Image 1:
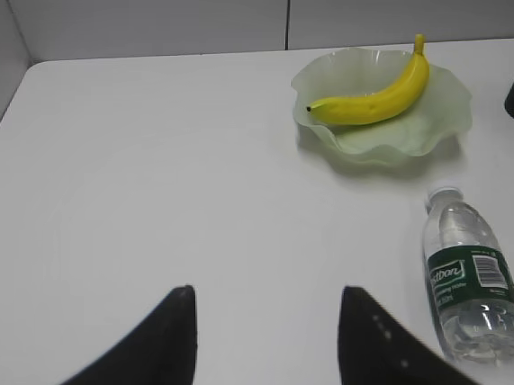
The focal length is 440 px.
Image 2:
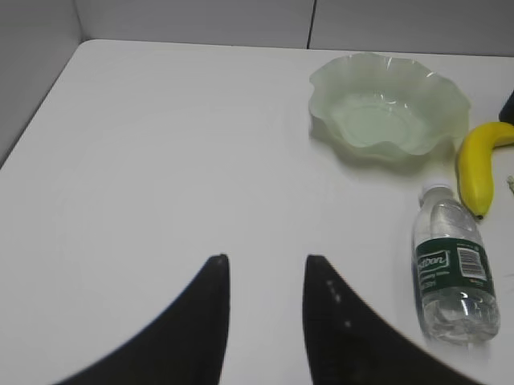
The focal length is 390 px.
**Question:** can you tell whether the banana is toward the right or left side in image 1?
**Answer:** Right.

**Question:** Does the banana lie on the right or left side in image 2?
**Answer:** Right.

